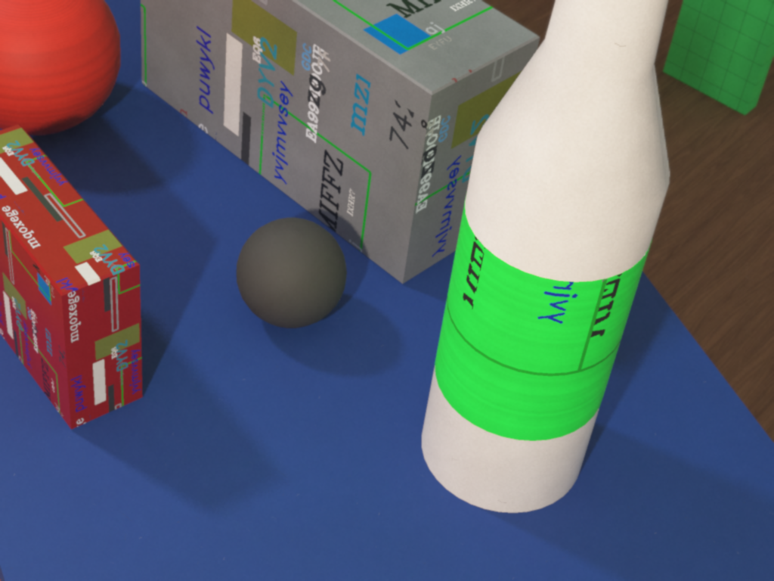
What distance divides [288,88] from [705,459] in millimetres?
221

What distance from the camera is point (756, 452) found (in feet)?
1.818

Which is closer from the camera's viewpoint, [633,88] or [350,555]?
[633,88]

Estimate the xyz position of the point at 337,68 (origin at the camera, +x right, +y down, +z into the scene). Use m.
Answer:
(-0.019, -0.086, 0.565)

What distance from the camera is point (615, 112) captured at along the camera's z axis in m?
0.412

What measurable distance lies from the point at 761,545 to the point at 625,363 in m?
0.093

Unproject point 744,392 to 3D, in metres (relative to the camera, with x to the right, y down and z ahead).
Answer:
(0.515, 0.146, 2.100)

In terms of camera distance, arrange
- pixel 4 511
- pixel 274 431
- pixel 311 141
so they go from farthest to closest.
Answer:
pixel 311 141, pixel 274 431, pixel 4 511

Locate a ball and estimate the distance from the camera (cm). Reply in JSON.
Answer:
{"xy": [291, 272], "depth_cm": 54.5}

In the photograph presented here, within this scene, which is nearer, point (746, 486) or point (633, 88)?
point (633, 88)

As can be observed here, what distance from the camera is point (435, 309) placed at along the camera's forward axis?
59.1cm

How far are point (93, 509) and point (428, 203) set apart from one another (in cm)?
17.6

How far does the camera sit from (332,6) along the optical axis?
0.565 meters

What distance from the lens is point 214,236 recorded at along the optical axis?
1.997 ft

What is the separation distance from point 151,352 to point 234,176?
0.361 ft

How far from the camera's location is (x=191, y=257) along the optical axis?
23.55 inches

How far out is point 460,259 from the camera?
0.468m

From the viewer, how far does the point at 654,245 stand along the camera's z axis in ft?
7.577
